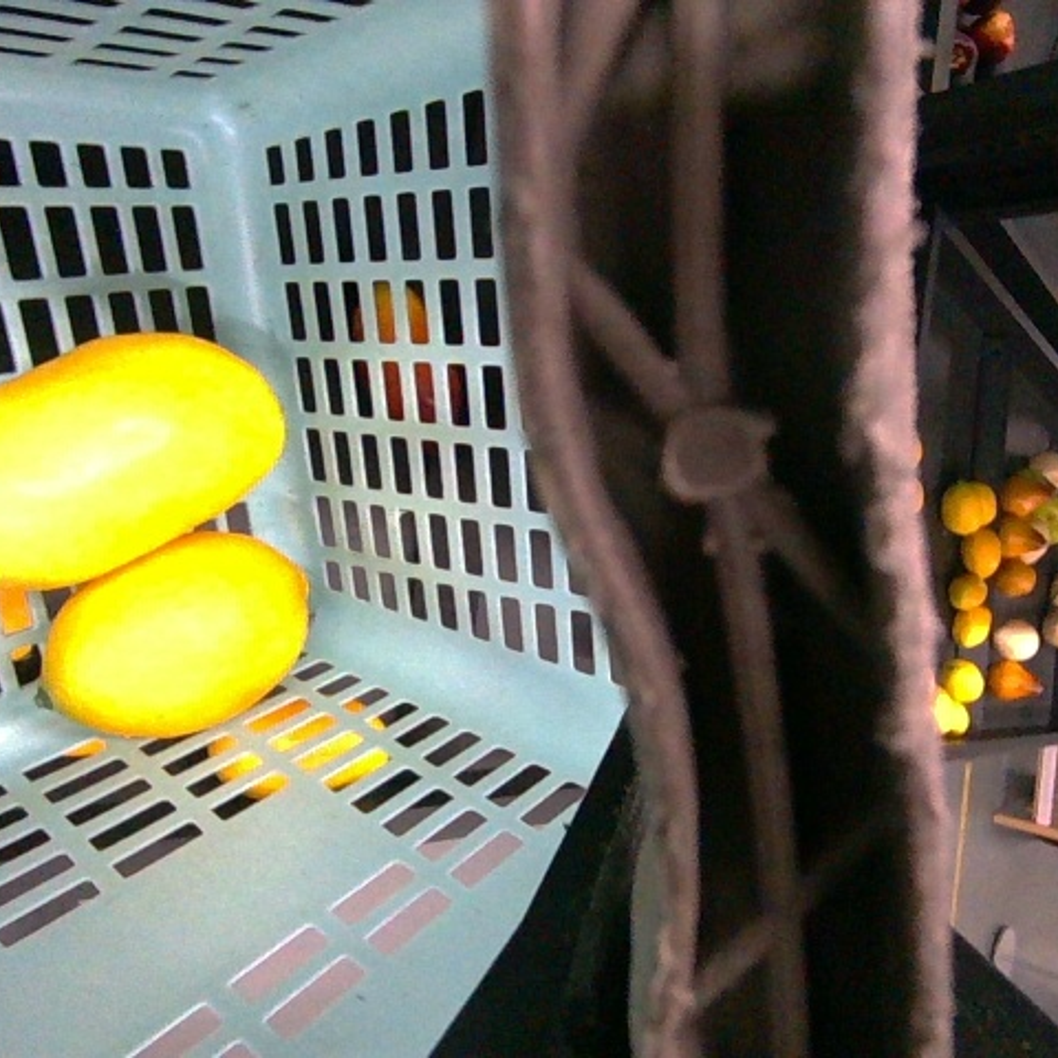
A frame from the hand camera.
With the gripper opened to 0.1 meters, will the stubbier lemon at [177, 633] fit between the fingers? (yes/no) yes
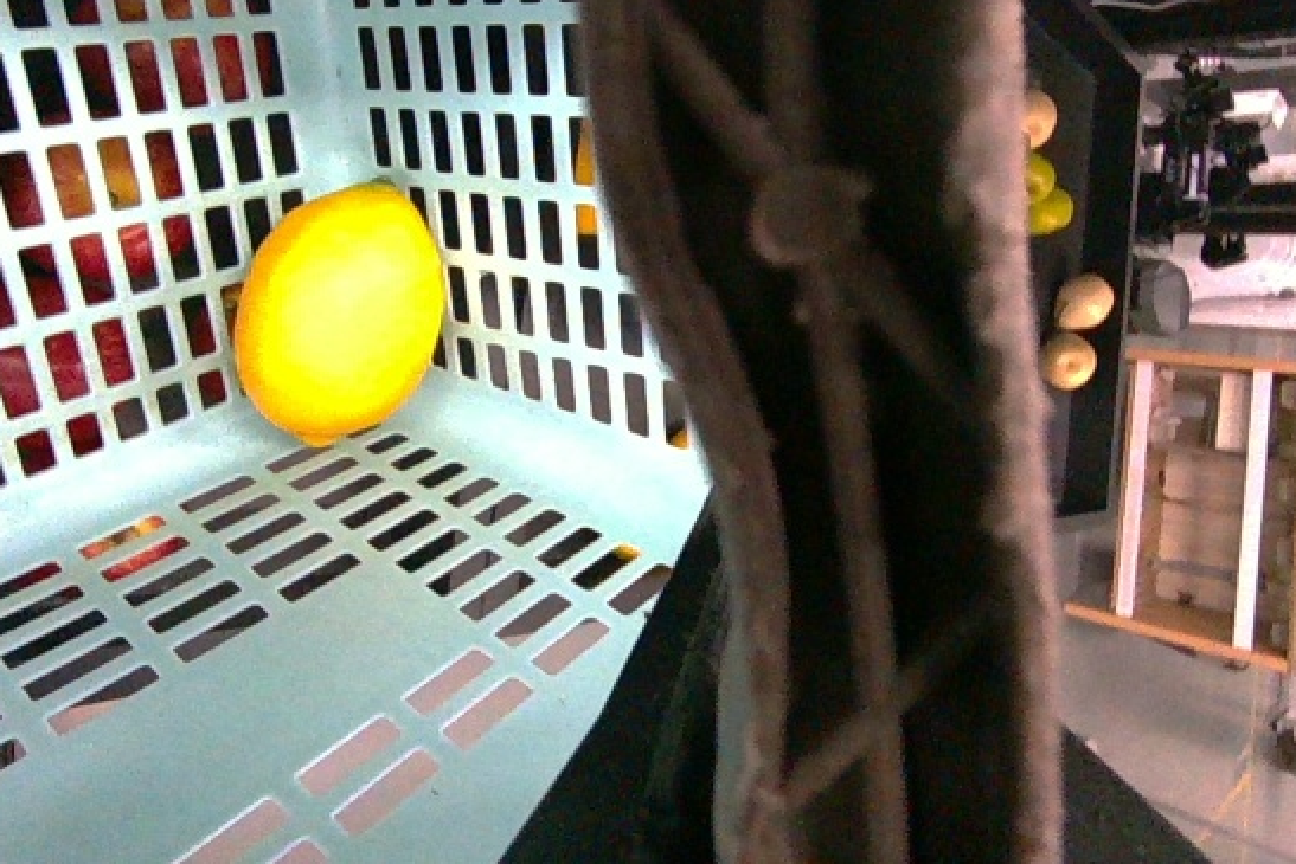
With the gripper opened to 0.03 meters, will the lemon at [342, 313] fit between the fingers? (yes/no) no
